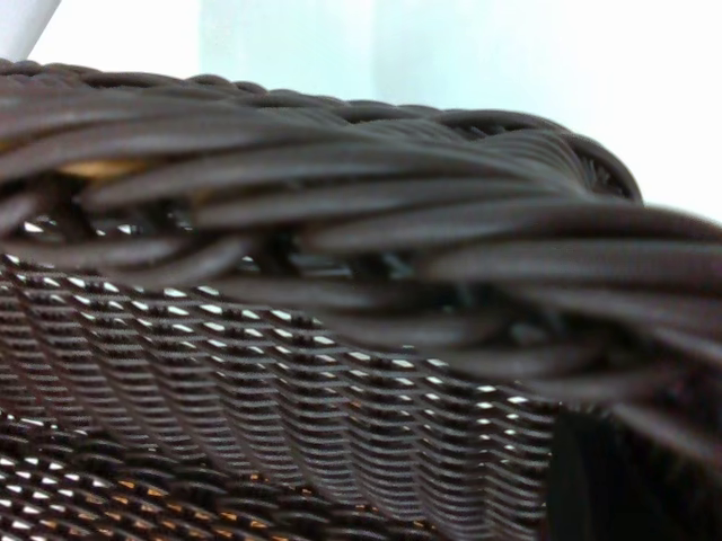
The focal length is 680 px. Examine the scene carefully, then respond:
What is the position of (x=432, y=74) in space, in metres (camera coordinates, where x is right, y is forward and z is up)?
(0.039, 0.349, 0.102)

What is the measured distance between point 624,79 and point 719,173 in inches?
2.25

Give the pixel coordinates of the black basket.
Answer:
[340,225]

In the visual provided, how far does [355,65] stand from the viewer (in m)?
0.37

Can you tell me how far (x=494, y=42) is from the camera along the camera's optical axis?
1.077ft

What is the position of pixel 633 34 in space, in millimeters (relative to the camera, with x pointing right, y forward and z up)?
(120, 298, 104)

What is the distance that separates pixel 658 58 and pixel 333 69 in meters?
0.17

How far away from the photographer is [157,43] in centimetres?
44.2

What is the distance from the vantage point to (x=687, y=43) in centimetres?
28.8

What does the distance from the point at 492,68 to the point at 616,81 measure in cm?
5.8

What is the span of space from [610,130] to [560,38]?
0.05 m

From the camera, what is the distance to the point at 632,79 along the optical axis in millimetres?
303

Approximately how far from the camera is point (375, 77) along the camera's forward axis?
36.7cm

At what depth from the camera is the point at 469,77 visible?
0.34 m

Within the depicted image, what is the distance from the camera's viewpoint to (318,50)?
0.38 meters
